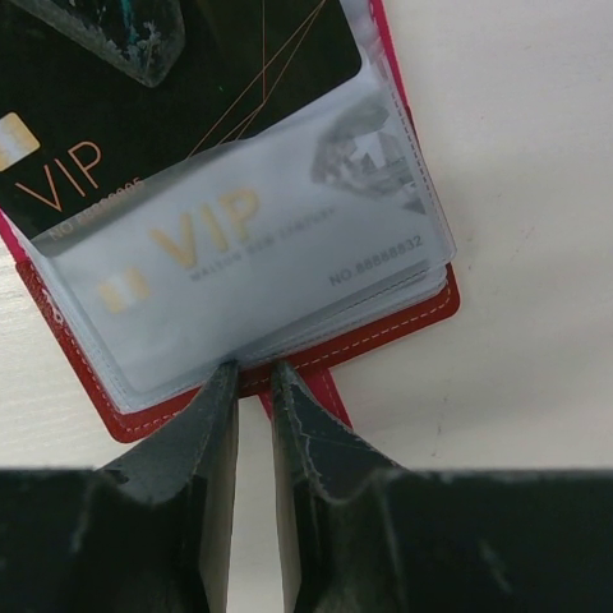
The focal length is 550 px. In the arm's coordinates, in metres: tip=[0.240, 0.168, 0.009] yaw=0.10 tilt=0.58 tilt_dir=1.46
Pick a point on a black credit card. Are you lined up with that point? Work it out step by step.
Black credit card: at (56, 130)
Where the gripper would land: (253, 370)
Offset right in the picture ≈ -0.042 m
Offset up in the picture ≈ 0.063 m
Picture right, in the arm's axes = (cos(yaw), sin(yaw)) = (cos(0.10), sin(0.10)) = (0.995, 0.100)
Picture up, in the arm's axes = (-sin(yaw), cos(yaw)) = (-0.100, 0.995)
Move = offset right × picture right + offset up × picture up = -0.042 × (0.995, 0.100) + 0.063 × (-0.100, 0.995) = (-0.048, 0.058) m
Goal = tip + move = (0.240, 0.168) + (-0.048, 0.058) = (0.192, 0.226) m
Distance to move = √((-0.048)² + 0.058²) = 0.075 m
Lined up (within 0.02 m)? 0.075 ≥ 0.02, so no
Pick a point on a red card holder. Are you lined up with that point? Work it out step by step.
Red card holder: at (132, 427)
Where the gripper would land: (253, 370)
Offset right in the picture ≈ -0.034 m
Offset up in the picture ≈ -0.016 m
Picture right, in the arm's axes = (cos(yaw), sin(yaw)) = (cos(0.10), sin(0.10)) = (0.995, 0.100)
Picture up, in the arm's axes = (-sin(yaw), cos(yaw)) = (-0.100, 0.995)
Move = offset right × picture right + offset up × picture up = -0.034 × (0.995, 0.100) + (-0.016) × (-0.100, 0.995) = (-0.032, -0.019) m
Goal = tip + move = (0.240, 0.168) + (-0.032, -0.019) = (0.208, 0.149) m
Distance to move = √((-0.032)² + (-0.019)²) = 0.037 m
Lined up (within 0.02 m)? 0.037 ≥ 0.02, so no
